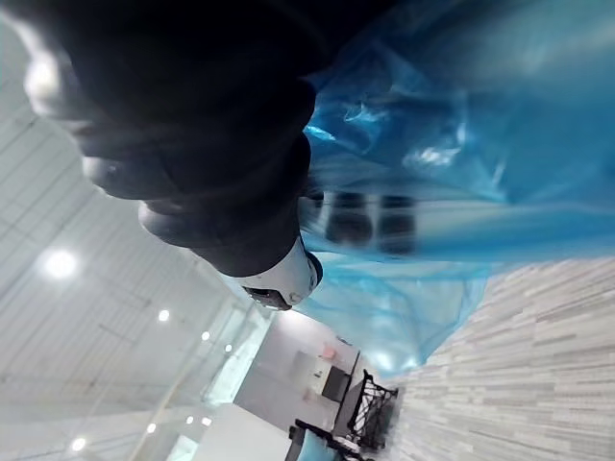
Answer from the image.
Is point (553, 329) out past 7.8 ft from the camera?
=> No.
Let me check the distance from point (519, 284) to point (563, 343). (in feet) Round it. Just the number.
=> 2
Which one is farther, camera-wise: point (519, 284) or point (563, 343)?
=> point (519, 284)
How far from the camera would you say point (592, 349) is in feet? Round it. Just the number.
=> 3
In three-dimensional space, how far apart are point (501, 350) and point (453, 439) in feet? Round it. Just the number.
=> 2
